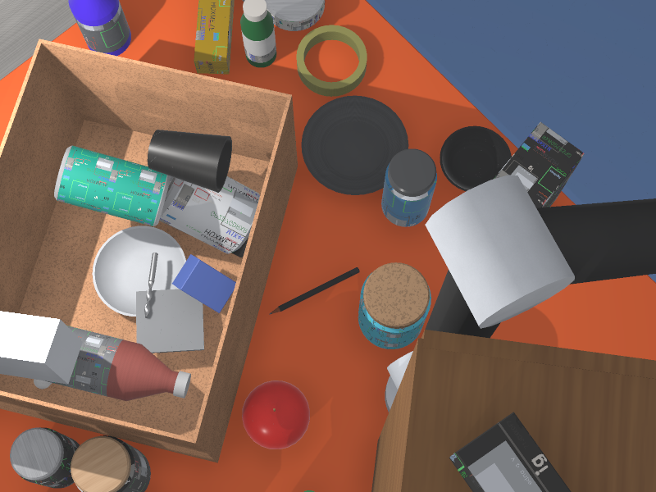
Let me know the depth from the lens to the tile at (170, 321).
I'd say 1.28m.

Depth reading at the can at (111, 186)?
The depth is 1.17m.

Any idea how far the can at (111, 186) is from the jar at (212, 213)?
About 0.13m, straight-line.

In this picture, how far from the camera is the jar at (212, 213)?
1.25m from the camera.

